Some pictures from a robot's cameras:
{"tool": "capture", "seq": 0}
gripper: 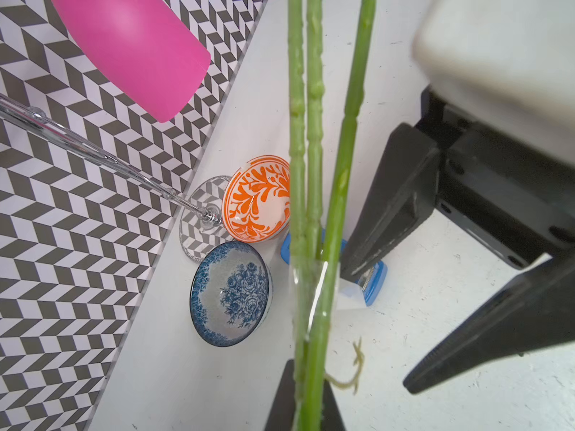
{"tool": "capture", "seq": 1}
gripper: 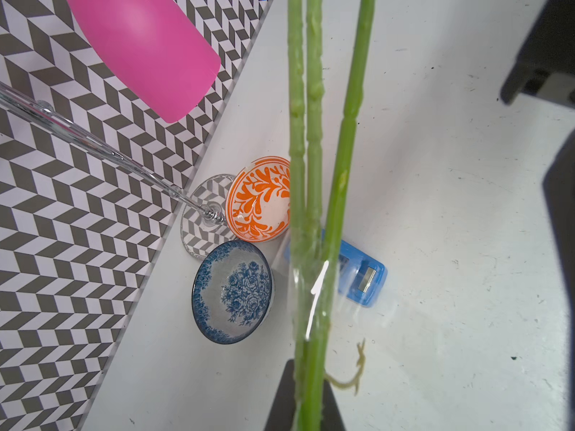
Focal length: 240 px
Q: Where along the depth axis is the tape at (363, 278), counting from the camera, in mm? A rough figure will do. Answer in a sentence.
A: Judging by eye, the tape at (363, 278) is 264 mm from the camera.
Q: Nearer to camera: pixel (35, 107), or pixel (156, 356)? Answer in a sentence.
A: Of pixel (35, 107) and pixel (156, 356), the shallower in depth is pixel (35, 107).
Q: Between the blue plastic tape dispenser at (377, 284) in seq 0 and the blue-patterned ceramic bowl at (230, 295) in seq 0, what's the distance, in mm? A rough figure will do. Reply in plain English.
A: Straight-line distance, the blue plastic tape dispenser at (377, 284) in seq 0 to the blue-patterned ceramic bowl at (230, 295) in seq 0: 198 mm.
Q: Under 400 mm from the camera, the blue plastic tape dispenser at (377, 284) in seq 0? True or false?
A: True
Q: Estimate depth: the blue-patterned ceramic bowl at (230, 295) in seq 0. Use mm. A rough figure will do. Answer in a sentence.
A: The distance from the camera to the blue-patterned ceramic bowl at (230, 295) in seq 0 is 337 mm.
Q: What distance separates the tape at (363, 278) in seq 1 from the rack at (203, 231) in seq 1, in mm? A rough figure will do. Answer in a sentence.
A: The Euclidean distance from the tape at (363, 278) in seq 1 to the rack at (203, 231) in seq 1 measures 270 mm.
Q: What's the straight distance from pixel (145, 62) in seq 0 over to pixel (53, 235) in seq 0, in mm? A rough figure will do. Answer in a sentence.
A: Between pixel (145, 62) in seq 0 and pixel (53, 235) in seq 0, the distance is 307 mm.
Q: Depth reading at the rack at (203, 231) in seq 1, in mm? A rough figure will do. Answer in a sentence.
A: The rack at (203, 231) in seq 1 is at a depth of 408 mm.
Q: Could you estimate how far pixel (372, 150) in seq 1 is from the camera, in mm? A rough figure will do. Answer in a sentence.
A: Looking through the camera, pixel (372, 150) in seq 1 is about 338 mm away.
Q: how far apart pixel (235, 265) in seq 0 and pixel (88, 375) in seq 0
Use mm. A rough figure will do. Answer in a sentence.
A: A string stretched from pixel (235, 265) in seq 0 to pixel (88, 375) in seq 0 would measure 350 mm.
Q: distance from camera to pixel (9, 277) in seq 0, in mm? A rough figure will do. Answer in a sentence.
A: Pixel (9, 277) in seq 0 lies at roughly 328 mm from the camera.
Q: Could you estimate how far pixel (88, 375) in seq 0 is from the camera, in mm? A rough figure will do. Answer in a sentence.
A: Pixel (88, 375) in seq 0 has a depth from the camera of 416 mm.
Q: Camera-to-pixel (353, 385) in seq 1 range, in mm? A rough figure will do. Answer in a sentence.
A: The range from the camera to pixel (353, 385) in seq 1 is 255 mm.
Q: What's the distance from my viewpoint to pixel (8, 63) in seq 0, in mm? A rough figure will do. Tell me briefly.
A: Pixel (8, 63) in seq 0 is at a depth of 307 mm.
